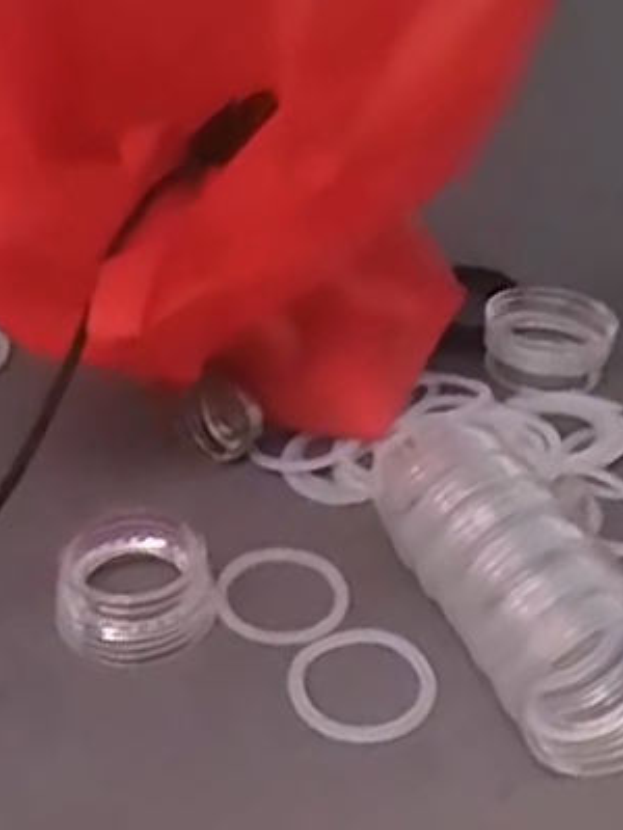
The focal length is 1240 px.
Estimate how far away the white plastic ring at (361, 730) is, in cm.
49.8
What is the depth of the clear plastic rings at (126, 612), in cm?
53.3
